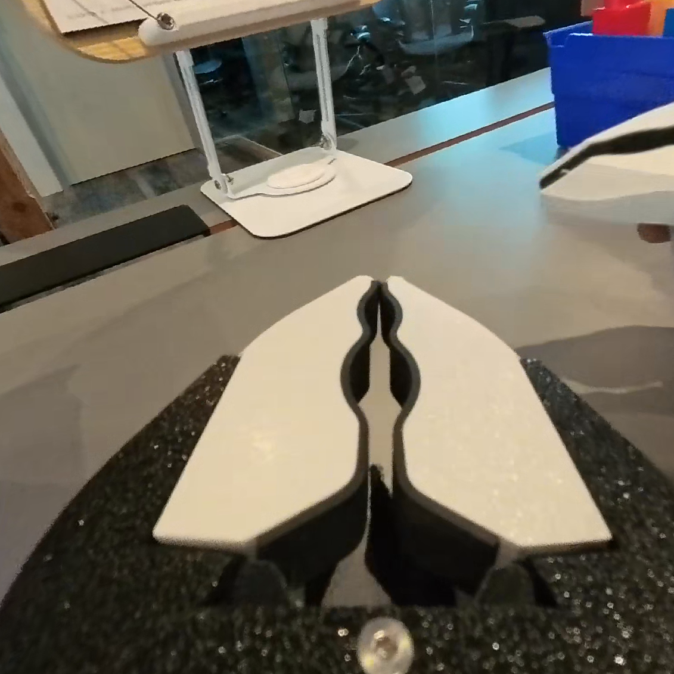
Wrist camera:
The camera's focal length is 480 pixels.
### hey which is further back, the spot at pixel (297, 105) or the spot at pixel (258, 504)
spot at pixel (297, 105)

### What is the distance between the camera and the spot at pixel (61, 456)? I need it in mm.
256

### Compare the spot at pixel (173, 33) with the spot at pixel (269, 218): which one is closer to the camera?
spot at pixel (173, 33)

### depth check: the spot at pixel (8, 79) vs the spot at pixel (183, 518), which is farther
spot at pixel (8, 79)

